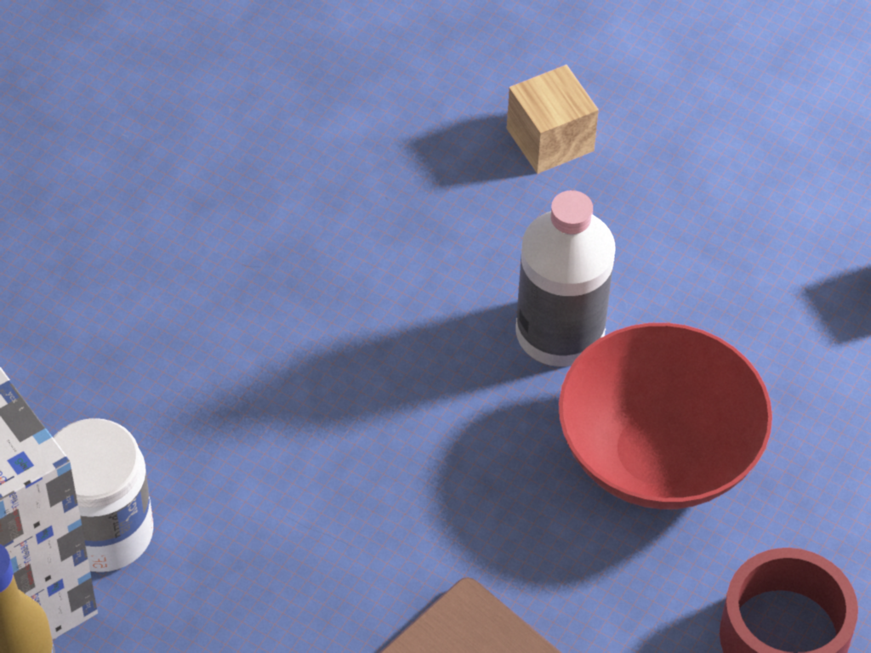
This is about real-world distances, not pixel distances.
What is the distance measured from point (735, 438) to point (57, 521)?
52.0 cm

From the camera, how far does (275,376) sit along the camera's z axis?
6.671 feet

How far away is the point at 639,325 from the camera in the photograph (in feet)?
6.545

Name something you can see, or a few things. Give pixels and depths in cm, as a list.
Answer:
- bowl [664, 415]: 201.4 cm
- block [552, 119]: 211.3 cm

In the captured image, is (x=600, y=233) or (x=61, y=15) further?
(x=61, y=15)

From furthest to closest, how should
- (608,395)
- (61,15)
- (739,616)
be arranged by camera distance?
(61,15)
(608,395)
(739,616)

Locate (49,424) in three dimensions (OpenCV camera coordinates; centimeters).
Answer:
(-29.0, 7.4, 200.5)

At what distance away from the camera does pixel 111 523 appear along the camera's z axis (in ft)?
6.153

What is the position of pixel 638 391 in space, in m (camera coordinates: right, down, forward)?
(0.154, 0.049, 2.017)

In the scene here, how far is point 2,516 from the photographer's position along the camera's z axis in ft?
5.709

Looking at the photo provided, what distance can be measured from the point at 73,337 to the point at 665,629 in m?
0.509

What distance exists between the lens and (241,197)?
2.130 meters

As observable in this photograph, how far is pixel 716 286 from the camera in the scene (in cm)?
208.8

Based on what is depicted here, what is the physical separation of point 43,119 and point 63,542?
0.484m

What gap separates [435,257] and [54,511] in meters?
0.448

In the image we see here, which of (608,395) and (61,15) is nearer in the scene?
(608,395)

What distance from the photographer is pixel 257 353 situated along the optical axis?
2.045m

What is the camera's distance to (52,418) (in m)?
2.008
